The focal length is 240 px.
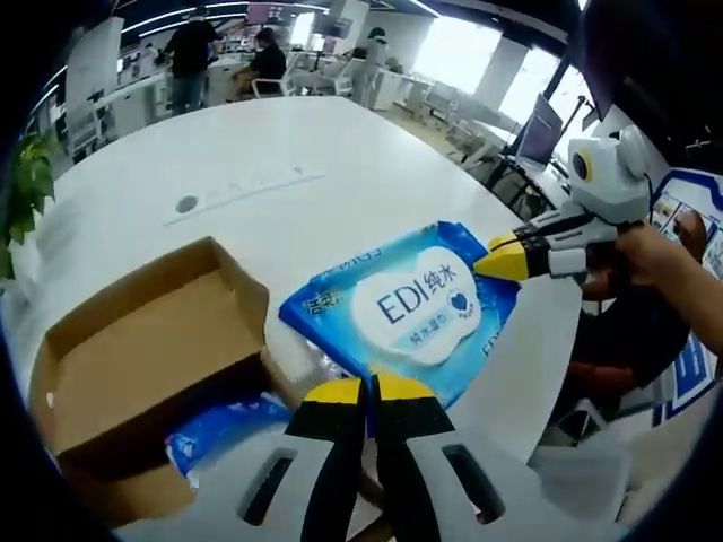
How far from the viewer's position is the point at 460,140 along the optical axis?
6.733 feet

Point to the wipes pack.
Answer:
(409, 307)

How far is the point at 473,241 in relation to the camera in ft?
0.64

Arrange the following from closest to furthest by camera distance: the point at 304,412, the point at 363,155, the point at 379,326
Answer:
the point at 304,412
the point at 379,326
the point at 363,155

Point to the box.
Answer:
(147,363)

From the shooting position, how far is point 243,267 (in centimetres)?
25.9

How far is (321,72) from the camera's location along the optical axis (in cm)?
208.0

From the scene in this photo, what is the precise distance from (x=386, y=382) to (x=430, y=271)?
0.10 meters

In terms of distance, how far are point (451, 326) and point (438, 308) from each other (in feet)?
0.05

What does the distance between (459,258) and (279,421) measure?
192mm

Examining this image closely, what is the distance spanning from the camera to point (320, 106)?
0.70 metres

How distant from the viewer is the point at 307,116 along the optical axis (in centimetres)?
60.3

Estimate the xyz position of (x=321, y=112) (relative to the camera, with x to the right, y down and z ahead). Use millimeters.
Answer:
(-161, -517, 655)

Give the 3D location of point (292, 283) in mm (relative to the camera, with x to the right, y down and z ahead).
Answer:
(-90, 17, 265)

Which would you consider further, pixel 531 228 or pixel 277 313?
pixel 277 313

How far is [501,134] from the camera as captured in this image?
1.69 m

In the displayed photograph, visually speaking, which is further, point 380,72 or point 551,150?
point 380,72

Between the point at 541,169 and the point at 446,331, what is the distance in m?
0.89

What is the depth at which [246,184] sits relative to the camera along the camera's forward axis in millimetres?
348
